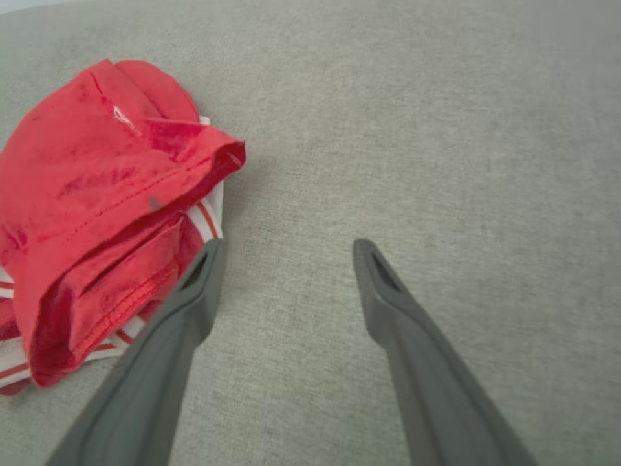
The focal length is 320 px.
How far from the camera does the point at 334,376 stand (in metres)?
0.156

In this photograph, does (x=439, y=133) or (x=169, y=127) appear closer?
(x=169, y=127)

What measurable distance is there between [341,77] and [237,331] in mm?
192

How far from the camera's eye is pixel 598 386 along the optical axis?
0.147m

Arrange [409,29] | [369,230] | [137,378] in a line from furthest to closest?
[409,29], [369,230], [137,378]

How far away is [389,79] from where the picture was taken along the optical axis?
0.230 m

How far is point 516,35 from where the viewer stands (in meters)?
0.243

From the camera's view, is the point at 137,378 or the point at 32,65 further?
the point at 32,65

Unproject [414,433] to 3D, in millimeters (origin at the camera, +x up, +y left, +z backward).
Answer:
(-39, -21, -64)

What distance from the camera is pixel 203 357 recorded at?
0.547 feet

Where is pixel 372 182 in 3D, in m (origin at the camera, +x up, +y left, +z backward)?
(0.031, -0.037, -0.194)

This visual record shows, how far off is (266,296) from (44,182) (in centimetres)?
12.3

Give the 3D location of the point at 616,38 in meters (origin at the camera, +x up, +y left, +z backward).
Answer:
(0.145, -0.228, -0.237)

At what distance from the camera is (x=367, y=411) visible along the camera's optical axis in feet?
0.493

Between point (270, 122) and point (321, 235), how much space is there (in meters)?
0.097

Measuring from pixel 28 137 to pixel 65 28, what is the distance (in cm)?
29.9

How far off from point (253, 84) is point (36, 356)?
0.220 metres

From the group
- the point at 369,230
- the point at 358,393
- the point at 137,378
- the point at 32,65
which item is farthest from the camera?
the point at 32,65

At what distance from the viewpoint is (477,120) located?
0.208m

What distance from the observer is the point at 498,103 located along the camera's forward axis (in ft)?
0.695

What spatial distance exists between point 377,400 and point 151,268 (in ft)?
0.401

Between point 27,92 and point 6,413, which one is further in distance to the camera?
point 27,92

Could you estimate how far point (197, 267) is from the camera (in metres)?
0.094
